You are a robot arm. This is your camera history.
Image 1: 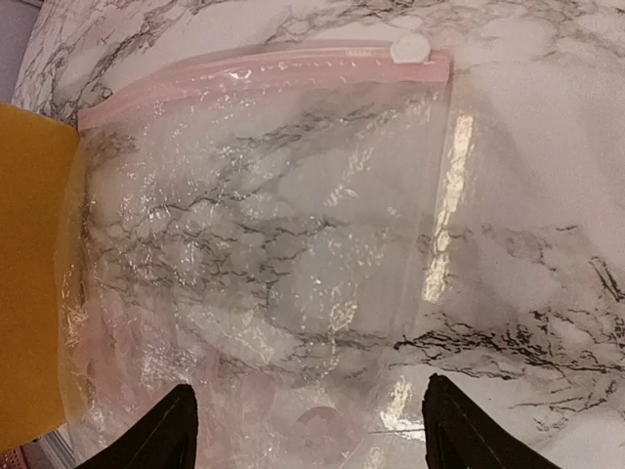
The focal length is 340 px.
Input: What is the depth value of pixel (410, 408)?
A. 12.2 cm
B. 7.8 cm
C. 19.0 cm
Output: A.
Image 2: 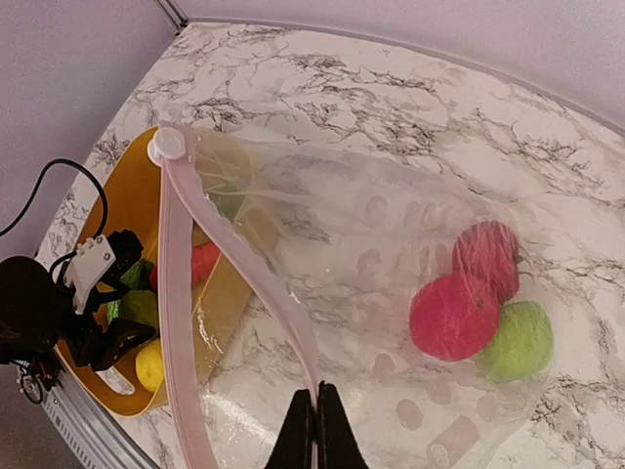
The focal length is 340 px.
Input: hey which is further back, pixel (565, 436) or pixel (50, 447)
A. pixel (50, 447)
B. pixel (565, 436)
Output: A.
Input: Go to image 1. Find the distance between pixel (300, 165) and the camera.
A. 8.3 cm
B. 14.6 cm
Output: B.
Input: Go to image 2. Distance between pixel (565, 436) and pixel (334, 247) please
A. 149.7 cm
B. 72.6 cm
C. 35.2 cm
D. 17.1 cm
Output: C.
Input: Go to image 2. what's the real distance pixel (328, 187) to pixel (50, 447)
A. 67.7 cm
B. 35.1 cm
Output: A.
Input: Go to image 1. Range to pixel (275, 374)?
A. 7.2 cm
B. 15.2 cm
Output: B.
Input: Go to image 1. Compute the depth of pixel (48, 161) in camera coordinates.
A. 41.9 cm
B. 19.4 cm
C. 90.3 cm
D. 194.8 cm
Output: B.
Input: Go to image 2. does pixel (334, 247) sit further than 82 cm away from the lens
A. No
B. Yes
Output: A.
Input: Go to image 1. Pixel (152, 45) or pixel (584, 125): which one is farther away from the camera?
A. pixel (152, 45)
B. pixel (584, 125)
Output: A.
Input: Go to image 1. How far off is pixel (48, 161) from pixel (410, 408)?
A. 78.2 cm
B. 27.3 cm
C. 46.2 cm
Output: B.
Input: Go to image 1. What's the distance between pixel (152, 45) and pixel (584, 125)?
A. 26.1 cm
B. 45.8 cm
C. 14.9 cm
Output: A.
